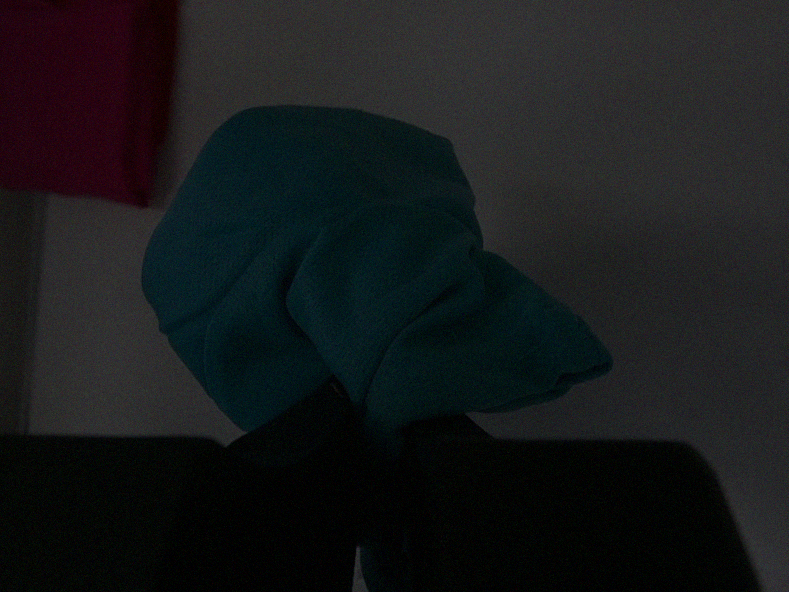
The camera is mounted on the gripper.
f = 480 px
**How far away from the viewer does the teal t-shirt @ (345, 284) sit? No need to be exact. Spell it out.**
Eleven centimetres

